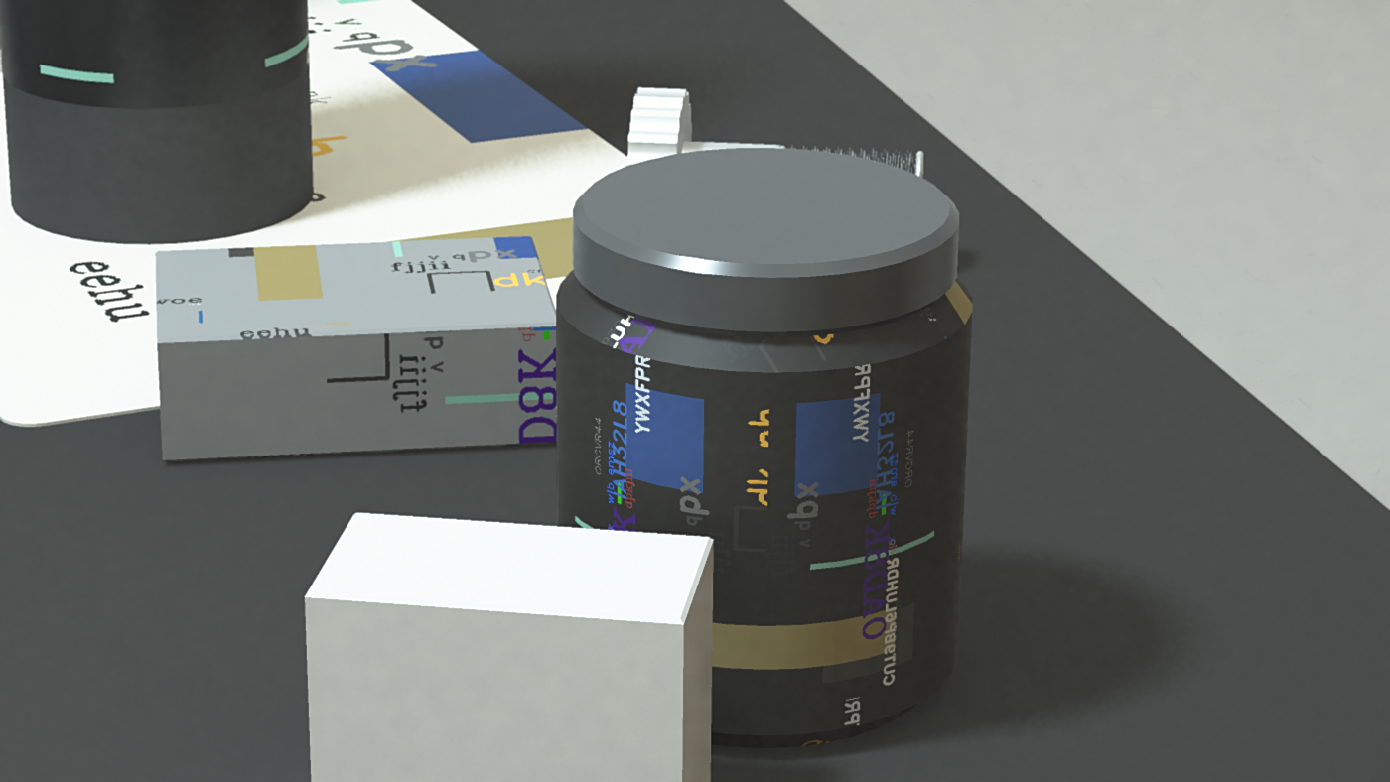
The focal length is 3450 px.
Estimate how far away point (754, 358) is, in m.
0.658
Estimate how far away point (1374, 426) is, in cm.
313.6
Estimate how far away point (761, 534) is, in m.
0.669
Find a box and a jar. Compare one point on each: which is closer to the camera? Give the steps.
Box: at (353, 348), depth ≈ 82.2 cm
Jar: at (778, 419), depth ≈ 66.1 cm
Compare the depths: 66.1 < 82.2
Closer to the camera: jar
